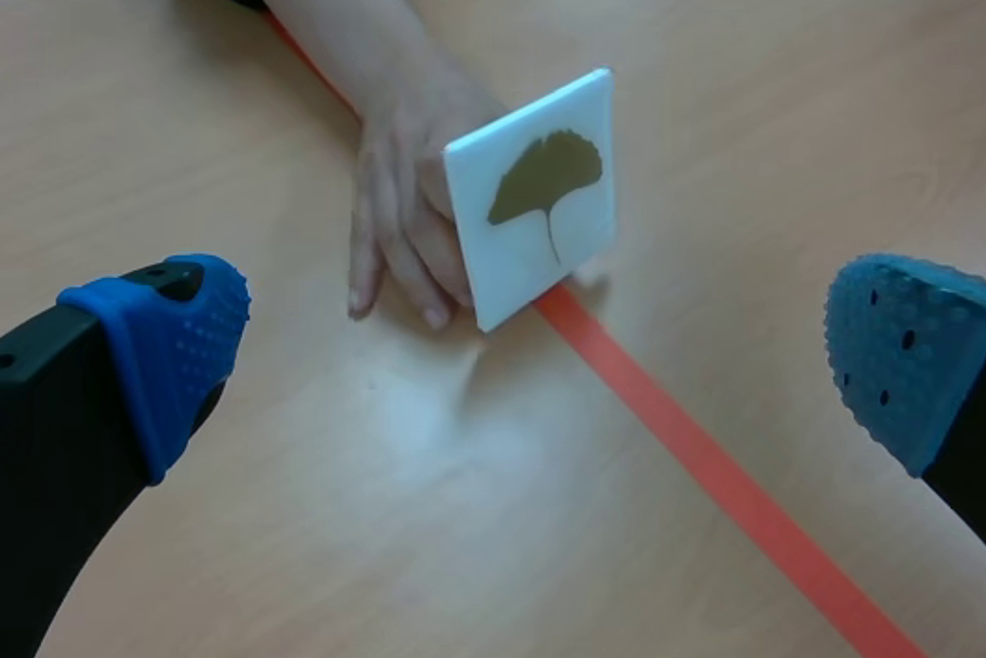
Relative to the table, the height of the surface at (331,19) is six centimetres.
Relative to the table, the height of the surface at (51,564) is twenty-three centimetres.
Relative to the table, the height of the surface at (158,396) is twenty-two centimetres.
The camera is thirty-one centimetres above the table.
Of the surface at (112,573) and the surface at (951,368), the surface at (951,368) is higher.
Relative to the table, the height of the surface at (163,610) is zero centimetres.
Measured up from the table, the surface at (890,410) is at twenty-two centimetres.
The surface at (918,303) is twenty-four centimetres above the table.
